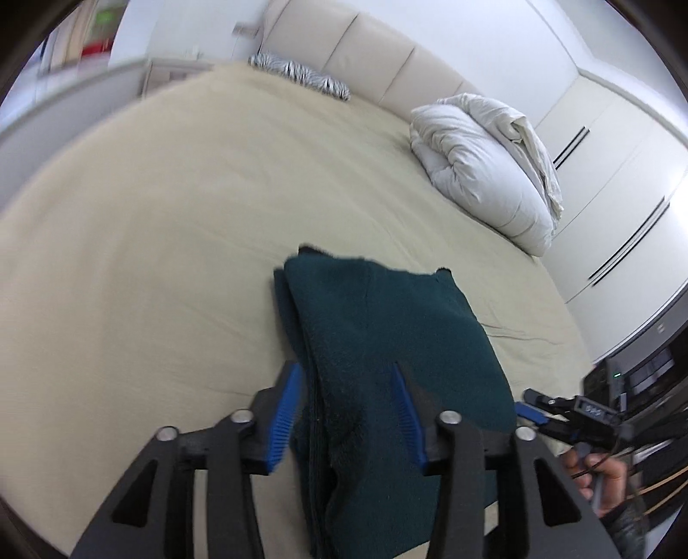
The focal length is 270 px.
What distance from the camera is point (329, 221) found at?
327 millimetres

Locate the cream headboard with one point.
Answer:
[379,47]

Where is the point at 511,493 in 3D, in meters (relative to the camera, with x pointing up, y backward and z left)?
(-0.056, -0.048, -0.048)

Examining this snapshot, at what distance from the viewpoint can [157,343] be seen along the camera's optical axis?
14.9 cm

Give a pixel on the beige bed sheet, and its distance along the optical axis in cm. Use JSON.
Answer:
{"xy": [150, 258], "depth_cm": 17.8}

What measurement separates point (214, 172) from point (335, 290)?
22.5 cm

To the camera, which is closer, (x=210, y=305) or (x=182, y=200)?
(x=210, y=305)

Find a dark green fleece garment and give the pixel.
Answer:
(387, 335)

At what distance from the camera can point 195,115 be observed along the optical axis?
1.133 feet

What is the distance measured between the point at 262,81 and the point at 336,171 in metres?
0.696

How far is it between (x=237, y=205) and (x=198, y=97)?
43.5 cm

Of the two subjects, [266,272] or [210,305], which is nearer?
[210,305]

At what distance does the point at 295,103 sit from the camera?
62.9cm

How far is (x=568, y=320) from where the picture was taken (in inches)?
31.01

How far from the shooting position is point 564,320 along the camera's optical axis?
737 millimetres

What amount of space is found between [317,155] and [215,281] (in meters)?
0.357

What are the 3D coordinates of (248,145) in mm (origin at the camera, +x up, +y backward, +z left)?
(244, -354, 152)

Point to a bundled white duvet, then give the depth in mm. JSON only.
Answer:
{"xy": [481, 172], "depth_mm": 597}

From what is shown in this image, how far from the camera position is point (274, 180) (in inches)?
12.77

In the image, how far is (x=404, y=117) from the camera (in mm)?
1467

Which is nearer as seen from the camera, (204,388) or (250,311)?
(204,388)

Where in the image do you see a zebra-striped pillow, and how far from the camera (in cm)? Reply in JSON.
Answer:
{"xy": [300, 77], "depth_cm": 97.8}
